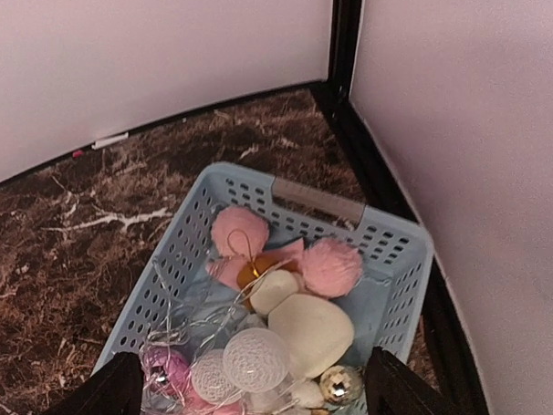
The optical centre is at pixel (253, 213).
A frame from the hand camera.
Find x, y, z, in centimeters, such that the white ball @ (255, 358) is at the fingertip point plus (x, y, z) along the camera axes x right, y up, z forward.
0.2, -5.4, 11.7

